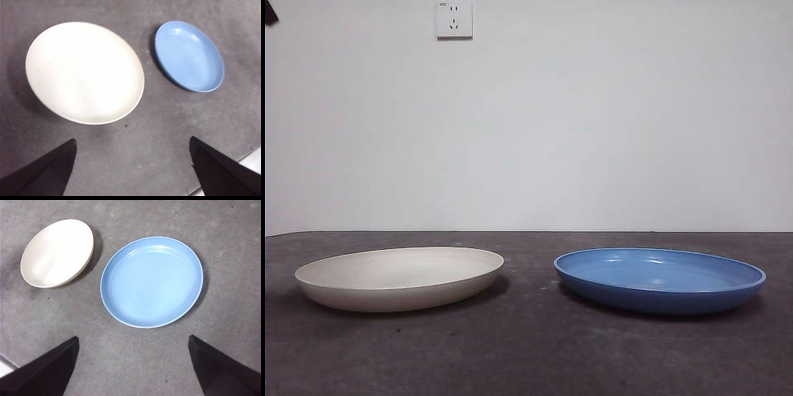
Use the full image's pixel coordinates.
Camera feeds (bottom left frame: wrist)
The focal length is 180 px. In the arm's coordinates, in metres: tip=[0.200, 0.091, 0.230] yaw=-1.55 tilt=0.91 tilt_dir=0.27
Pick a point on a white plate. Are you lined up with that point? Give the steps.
White plate: at (57, 253)
Spot straight below the gripper: (172, 375)
Offset right in the image: about -0.262 m
Offset up in the image: about 0.297 m
Image right, in the arm's axes = (cos(yaw), sin(yaw)) = (cos(-1.55), sin(-1.55)) = (0.021, -1.000)
Image up, in the arm's axes = (-sin(yaw), cos(yaw)) = (1.000, 0.021)
Move = offset right * image right + offset up * image up = -0.262 * (0.021, -1.000) + 0.297 * (1.000, 0.021) = (0.291, 0.268) m
Target = tip + move = (0.200, 0.091) + (0.291, 0.268) = (0.491, 0.359) m
Length of the move = sqrt(0.291^2 + 0.268^2) = 0.396 m
Lined up (within 0.02 m)? 0.396 >= 0.02, so no
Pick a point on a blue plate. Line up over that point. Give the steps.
Blue plate: at (151, 281)
Spot straight below the gripper: (172, 375)
Offset right in the image: about -0.021 m
Offset up in the image: about 0.175 m
Image right, in the arm's axes = (cos(yaw), sin(yaw)) = (cos(-1.55), sin(-1.55)) = (0.021, -1.000)
Image up, in the arm's axes = (-sin(yaw), cos(yaw)) = (1.000, 0.021)
Move = offset right * image right + offset up * image up = -0.021 * (0.021, -1.000) + 0.175 * (1.000, 0.021) = (0.175, 0.025) m
Target = tip + move = (0.200, 0.091) + (0.175, 0.025) = (0.375, 0.116) m
Length of the move = sqrt(0.175^2 + 0.025^2) = 0.177 m
Lined up before moving (within 0.02 m)? 0.177 >= 0.02, so no
